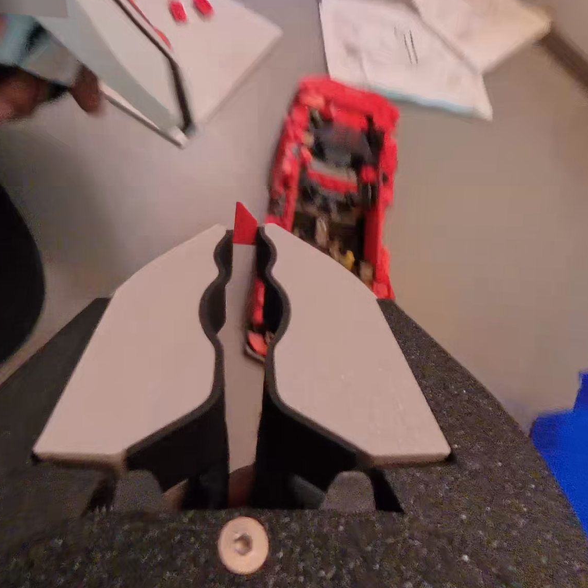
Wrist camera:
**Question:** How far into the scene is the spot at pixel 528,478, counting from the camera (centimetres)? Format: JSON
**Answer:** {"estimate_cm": 6.7}

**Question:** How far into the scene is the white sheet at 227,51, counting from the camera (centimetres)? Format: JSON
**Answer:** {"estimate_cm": 26.0}

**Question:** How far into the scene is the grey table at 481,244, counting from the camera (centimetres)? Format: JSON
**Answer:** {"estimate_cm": 28.4}

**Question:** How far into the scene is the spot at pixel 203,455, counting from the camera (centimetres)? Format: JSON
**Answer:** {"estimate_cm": 7.7}

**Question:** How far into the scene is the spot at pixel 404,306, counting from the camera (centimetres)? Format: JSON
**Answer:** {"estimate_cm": 24.9}

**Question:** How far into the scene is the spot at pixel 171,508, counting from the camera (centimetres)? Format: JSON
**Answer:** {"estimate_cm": 17.7}

